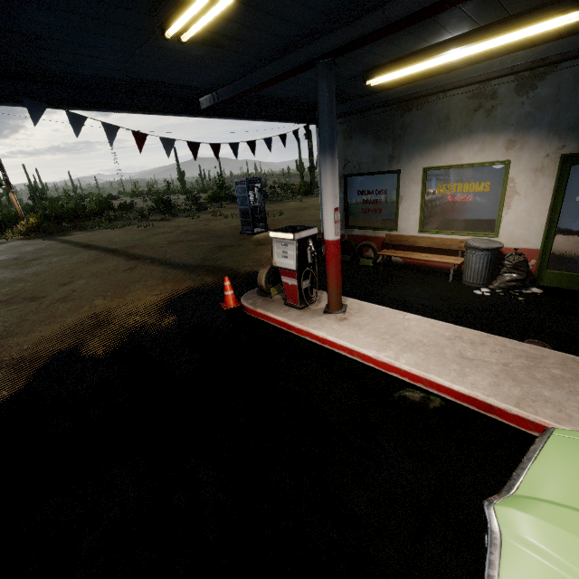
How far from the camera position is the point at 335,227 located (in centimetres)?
485

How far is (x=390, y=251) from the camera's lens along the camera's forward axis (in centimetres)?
788

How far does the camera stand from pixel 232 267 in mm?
9641

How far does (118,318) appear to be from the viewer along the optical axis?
663cm

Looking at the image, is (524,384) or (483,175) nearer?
(524,384)

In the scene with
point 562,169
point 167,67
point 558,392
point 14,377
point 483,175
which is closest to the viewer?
point 558,392

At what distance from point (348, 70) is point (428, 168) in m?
3.01

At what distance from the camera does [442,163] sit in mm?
6660

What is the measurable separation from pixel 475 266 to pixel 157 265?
32.9 feet

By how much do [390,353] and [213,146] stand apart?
216 inches

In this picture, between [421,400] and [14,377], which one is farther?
[14,377]

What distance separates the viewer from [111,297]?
26.4 feet

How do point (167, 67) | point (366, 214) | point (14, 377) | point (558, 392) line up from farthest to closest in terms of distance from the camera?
point (366, 214)
point (14, 377)
point (167, 67)
point (558, 392)

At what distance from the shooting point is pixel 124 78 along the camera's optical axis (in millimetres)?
4496

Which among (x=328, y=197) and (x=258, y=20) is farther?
(x=328, y=197)

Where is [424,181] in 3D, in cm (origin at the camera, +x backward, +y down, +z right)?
(-706, -264, 330)

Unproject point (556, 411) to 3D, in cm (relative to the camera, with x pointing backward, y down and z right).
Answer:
(-292, 123, 270)

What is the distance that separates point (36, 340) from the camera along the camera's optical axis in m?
5.99

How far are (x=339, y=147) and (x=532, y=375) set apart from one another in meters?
7.26

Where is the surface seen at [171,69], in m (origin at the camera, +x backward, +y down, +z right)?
(-4.34, -3.30, -1.77)

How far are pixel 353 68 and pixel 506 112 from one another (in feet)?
10.4

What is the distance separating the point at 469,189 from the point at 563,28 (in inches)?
108

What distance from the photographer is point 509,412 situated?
3021 millimetres
